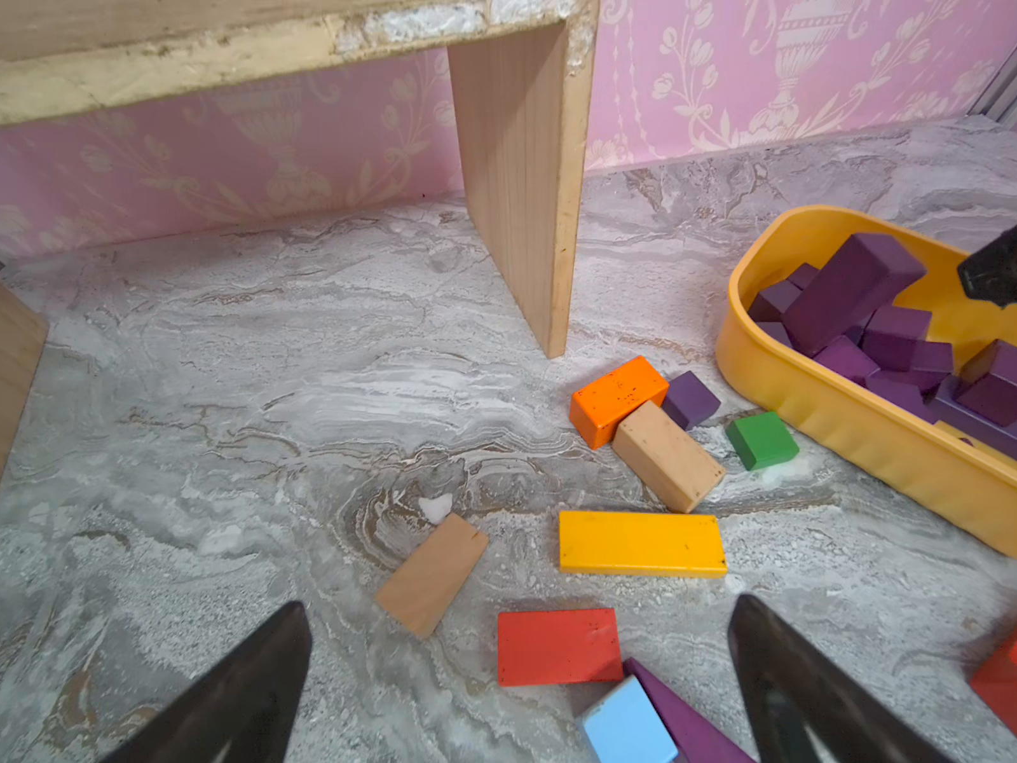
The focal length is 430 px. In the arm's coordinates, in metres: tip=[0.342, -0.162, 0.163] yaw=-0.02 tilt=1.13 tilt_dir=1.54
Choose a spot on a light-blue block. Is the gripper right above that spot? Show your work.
Light-blue block: at (627, 730)
Spot straight below the gripper: (517, 678)
Gap right in the image ≈ 0.045 m
Gap up in the image ≈ -0.019 m
Image right, in the arm's axes = (cos(yaw), sin(yaw)) = (cos(-0.02), sin(-0.02)) = (1.000, -0.020)
Image up, in the arm's axes = (-sin(yaw), cos(yaw)) = (0.020, 1.000)
Move = gap right · image right + gap up · image up = 0.045 · (1.000, -0.020) + (-0.019) · (0.020, 1.000) = (0.045, -0.020) m
Goal = tip + move = (0.342, -0.162) + (0.045, -0.020) = (0.387, -0.182) m
Length of the move = √(0.045² + (-0.020)²) = 0.049 m
Lined up (within 0.02 m)? 0.049 ≥ 0.02, so no
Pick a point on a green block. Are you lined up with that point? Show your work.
Green block: at (762, 439)
Spot straight below the gripper: (517, 678)
Gap right in the image ≈ 0.156 m
Gap up in the image ≈ 0.118 m
Image right, in the arm's axes = (cos(yaw), sin(yaw)) = (cos(-0.02), sin(-0.02)) = (1.000, -0.020)
Image up, in the arm's axes = (-sin(yaw), cos(yaw)) = (0.020, 1.000)
Move = gap right · image right + gap up · image up = 0.156 · (1.000, -0.020) + 0.118 · (0.020, 1.000) = (0.158, 0.115) m
Goal = tip + move = (0.342, -0.162) + (0.158, 0.115) = (0.500, -0.047) m
Length of the move = √(0.158² + 0.115²) = 0.195 m
Lined up (within 0.02 m)? 0.195 ≥ 0.02, so no
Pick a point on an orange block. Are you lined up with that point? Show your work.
Orange block: at (616, 397)
Spot straight below the gripper: (517, 678)
Gap right in the image ≈ 0.063 m
Gap up in the image ≈ 0.140 m
Image right, in the arm's axes = (cos(yaw), sin(yaw)) = (cos(-0.02), sin(-0.02)) = (1.000, -0.020)
Image up, in the arm's axes = (-sin(yaw), cos(yaw)) = (0.020, 1.000)
Move = gap right · image right + gap up · image up = 0.063 · (1.000, -0.020) + 0.140 · (0.020, 1.000) = (0.066, 0.139) m
Goal = tip + move = (0.342, -0.162) + (0.066, 0.139) = (0.408, -0.023) m
Length of the move = √(0.066² + 0.139²) = 0.154 m
Lined up (within 0.02 m)? 0.154 ≥ 0.02, so no
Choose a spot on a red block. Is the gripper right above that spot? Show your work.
Red block: at (559, 646)
Spot straight below the gripper: (517, 678)
Gap right in the image ≈ 0.021 m
Gap up in the image ≈ 0.011 m
Image right, in the arm's axes = (cos(yaw), sin(yaw)) = (cos(-0.02), sin(-0.02)) = (1.000, -0.020)
Image up, in the arm's axes = (-sin(yaw), cos(yaw)) = (0.020, 1.000)
Move = gap right · image right + gap up · image up = 0.021 · (1.000, -0.020) + 0.011 · (0.020, 1.000) = (0.021, 0.011) m
Goal = tip + move = (0.342, -0.162) + (0.021, 0.011) = (0.363, -0.151) m
Length of the move = √(0.021² + 0.011²) = 0.024 m
Lined up (within 0.02 m)? 0.024 ≥ 0.02, so no
